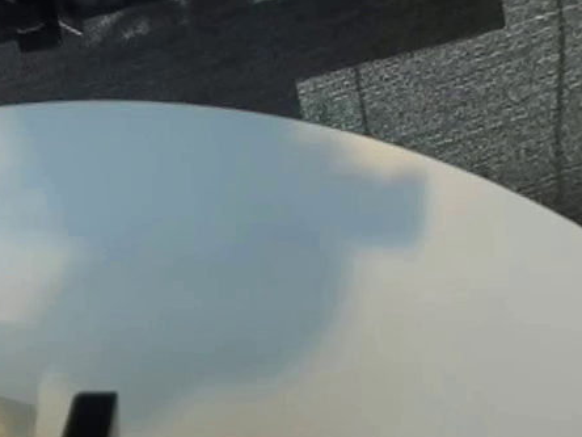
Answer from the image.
depth reading for the surface at x=264, y=163 ... 50 centimetres
camera-to-surface at x=323, y=171 distance ... 50 centimetres
camera range to the surface at x=53, y=238 ... 51 centimetres
distance camera to the surface at x=135, y=411 ... 52 centimetres
